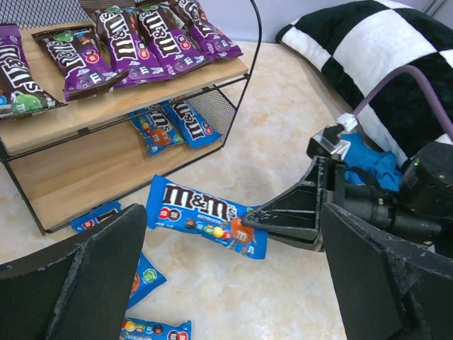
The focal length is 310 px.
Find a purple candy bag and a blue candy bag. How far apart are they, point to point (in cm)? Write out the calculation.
Purple candy bag: at (68, 44), depth ≈ 31.2 cm
Blue candy bag: at (187, 210), depth ≈ 30.8 cm
Gap across the image ≈ 21.0 cm
Depth gap = 31.2 - 30.8 = 0.4 cm
Total distance = √(gap across the image² + depth gap²) = √(21.0² + 0.4²) = 21.0 cm
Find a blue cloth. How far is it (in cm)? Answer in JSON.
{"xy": [376, 162], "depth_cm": 55.9}
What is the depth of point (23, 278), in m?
0.063
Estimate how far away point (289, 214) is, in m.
0.333
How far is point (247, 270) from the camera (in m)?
0.426
